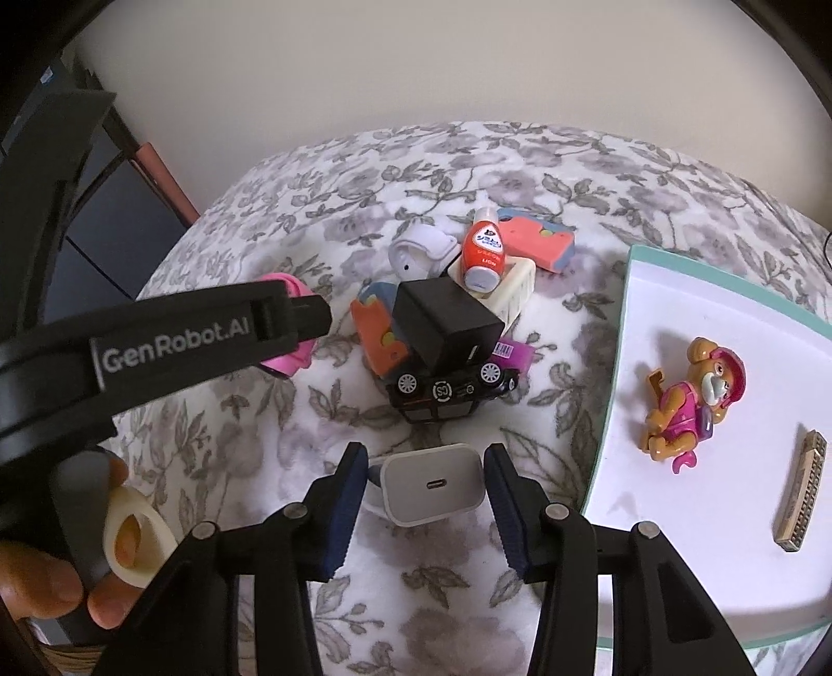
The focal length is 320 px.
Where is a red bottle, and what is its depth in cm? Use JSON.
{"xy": [483, 254], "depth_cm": 18.1}
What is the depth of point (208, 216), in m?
0.55
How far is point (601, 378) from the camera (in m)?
0.17
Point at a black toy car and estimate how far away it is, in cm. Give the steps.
Location: (423, 398)
Edges: (387, 391), (507, 392)
Size in pixels = sqrt((507 - 387)**2 + (392 - 391)**2) = 120 px
Actual size ~ 6.3 cm
Depth = focal length * actual size / size in pixels = 320 * 6.3 / 120 = 16.8 cm
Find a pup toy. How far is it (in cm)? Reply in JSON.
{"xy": [680, 435], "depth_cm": 11.9}
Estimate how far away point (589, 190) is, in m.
0.25
